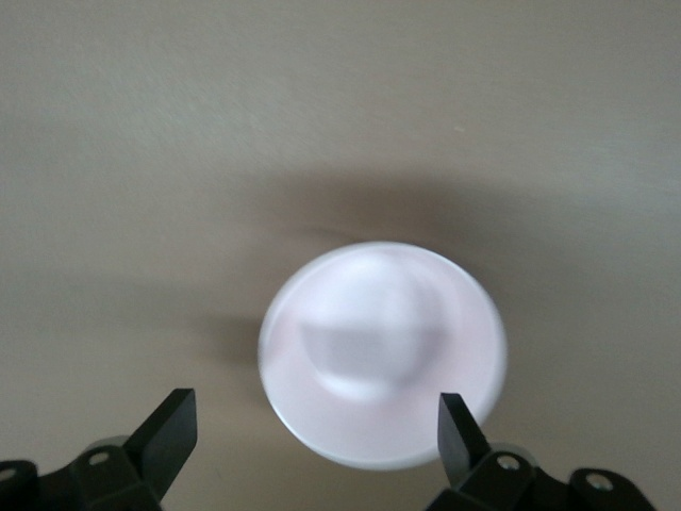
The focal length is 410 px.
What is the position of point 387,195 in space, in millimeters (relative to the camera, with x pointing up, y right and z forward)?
(36, 25, 233)

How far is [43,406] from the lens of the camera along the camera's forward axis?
25.4 centimetres

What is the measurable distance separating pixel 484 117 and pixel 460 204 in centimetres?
4.9

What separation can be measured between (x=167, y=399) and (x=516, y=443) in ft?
0.747

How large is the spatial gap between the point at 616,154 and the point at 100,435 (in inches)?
13.92

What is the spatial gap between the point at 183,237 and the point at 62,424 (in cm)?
14.6

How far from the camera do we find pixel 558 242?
240 millimetres

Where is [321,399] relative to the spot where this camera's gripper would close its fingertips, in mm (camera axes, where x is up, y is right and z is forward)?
(-20, -3, 78)

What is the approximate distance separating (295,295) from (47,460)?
204mm

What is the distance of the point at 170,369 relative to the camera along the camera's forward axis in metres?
0.251

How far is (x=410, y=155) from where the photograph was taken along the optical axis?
22.7cm

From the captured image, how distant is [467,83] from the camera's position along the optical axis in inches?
8.66

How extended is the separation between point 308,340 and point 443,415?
115mm

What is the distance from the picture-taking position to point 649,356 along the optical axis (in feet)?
0.845

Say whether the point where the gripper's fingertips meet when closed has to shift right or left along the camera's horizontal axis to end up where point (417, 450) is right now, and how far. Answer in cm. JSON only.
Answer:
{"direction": "right", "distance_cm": 5.1}

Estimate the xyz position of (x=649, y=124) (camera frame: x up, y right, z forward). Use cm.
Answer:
(7.6, 17.0, 22.7)

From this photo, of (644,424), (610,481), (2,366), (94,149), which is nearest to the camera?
(610,481)

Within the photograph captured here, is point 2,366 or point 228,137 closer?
point 228,137

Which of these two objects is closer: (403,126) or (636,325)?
(403,126)

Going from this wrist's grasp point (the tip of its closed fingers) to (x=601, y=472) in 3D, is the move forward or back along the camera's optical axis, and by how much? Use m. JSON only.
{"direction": "back", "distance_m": 0.065}

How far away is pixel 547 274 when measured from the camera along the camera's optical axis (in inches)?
9.62

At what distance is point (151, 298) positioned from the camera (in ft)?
0.791

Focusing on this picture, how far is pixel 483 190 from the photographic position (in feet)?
0.763

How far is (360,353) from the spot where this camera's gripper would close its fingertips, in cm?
8.8

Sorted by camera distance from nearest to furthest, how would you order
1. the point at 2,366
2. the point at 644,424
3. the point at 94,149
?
the point at 94,149 → the point at 2,366 → the point at 644,424

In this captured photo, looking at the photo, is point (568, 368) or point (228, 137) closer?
point (228, 137)

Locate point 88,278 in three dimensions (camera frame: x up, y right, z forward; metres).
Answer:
(-0.011, -0.148, 0.237)
